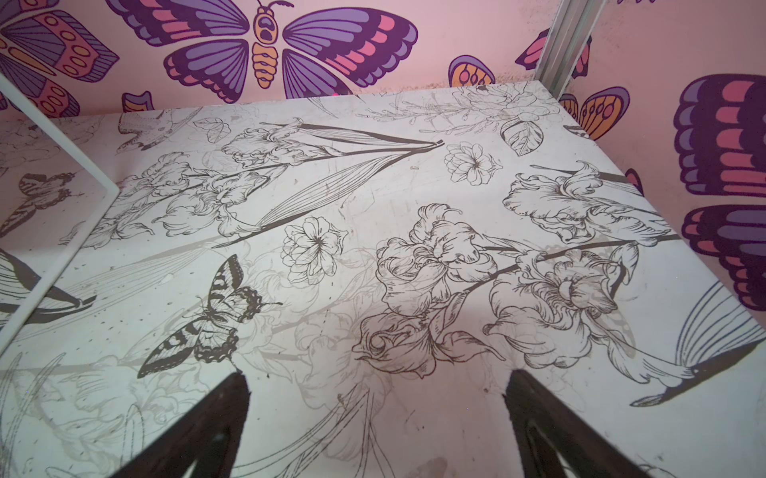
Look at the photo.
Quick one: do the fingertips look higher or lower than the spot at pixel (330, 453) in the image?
The fingertips are higher in the image.
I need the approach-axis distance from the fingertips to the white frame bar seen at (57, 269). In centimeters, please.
About 12.1 cm, forward only.
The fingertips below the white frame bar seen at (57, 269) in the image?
Yes.
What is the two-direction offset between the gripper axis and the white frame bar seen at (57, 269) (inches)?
Move 10.4 in to the left and 1.4 in down.
